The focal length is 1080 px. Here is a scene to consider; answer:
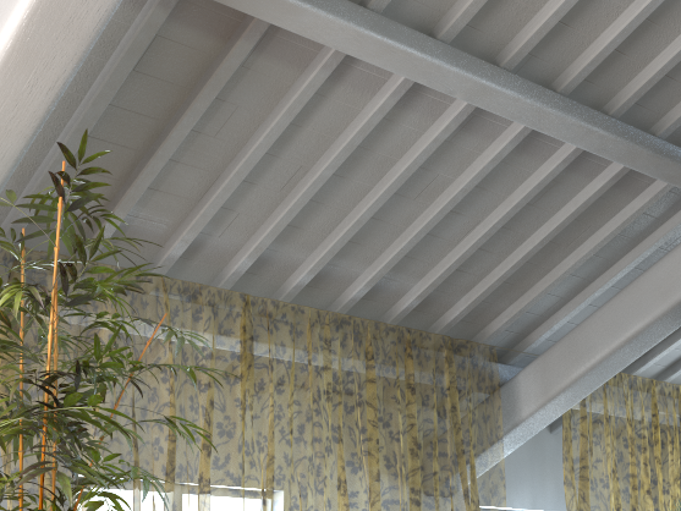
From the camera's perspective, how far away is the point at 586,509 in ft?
55.8

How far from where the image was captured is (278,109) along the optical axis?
5.05 metres

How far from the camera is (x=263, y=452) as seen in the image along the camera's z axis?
9.71 metres

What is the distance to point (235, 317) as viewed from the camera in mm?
10837

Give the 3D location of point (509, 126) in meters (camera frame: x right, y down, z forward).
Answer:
(0.86, -0.66, 5.70)

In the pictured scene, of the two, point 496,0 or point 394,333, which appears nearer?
point 496,0

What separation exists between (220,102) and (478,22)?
123 centimetres

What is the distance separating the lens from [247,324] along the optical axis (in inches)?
629

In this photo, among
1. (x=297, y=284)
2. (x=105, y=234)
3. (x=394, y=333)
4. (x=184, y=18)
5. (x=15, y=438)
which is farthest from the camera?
(x=394, y=333)

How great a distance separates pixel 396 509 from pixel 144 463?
2.67 metres

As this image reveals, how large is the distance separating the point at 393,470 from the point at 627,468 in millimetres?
4223

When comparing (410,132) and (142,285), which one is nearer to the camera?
(410,132)

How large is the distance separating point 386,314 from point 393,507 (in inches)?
194

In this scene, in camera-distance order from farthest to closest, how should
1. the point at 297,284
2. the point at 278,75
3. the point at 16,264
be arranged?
the point at 16,264, the point at 297,284, the point at 278,75

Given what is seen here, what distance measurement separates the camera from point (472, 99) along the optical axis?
16.6 feet

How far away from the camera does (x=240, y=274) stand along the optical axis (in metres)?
5.88

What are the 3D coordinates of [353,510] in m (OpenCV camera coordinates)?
(0.14, 2.58, 10.86)

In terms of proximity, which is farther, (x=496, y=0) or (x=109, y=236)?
(x=109, y=236)

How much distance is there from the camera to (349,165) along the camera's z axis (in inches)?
219

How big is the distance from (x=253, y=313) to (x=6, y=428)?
24.3 feet

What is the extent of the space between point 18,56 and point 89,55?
844 mm

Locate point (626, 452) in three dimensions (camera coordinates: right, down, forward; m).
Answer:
(3.69, 2.56, 14.18)

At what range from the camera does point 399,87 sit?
5129 millimetres
